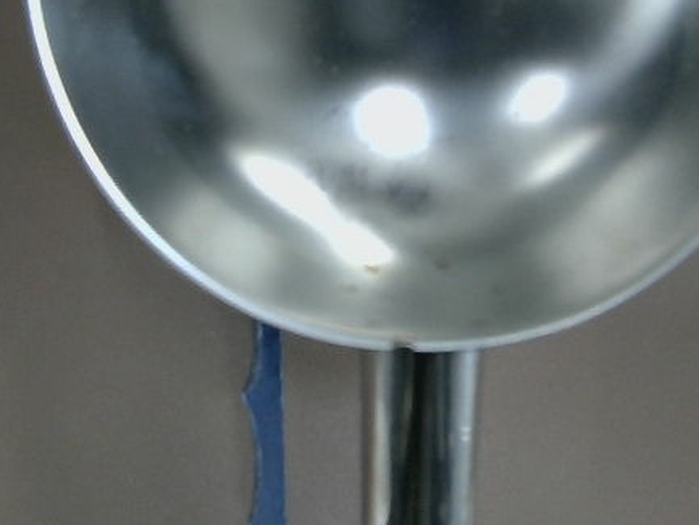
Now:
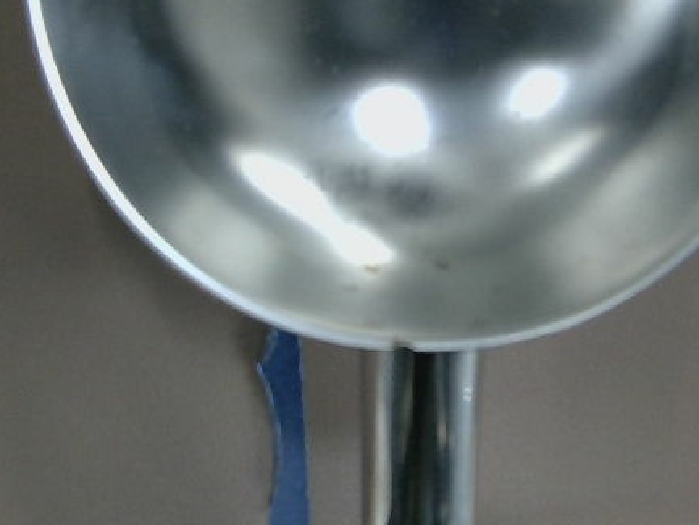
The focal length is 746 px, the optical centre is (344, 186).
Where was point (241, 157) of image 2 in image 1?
moved
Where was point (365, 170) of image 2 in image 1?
moved
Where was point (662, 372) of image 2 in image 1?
[616, 417]
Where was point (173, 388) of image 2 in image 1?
[166, 411]
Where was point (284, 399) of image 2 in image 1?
[266, 426]
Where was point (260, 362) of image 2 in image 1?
[245, 391]
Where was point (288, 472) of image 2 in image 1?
[267, 492]
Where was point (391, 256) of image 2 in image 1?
moved
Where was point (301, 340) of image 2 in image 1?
[283, 372]
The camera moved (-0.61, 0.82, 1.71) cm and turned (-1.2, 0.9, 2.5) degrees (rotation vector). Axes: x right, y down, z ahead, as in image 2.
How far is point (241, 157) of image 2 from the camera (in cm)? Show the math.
Match in image 1: it moved, so can't triangulate
Depth ≈ 12.1 cm
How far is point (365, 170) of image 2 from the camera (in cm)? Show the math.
Match in image 1: it moved, so can't triangulate
Depth ≈ 12.4 cm
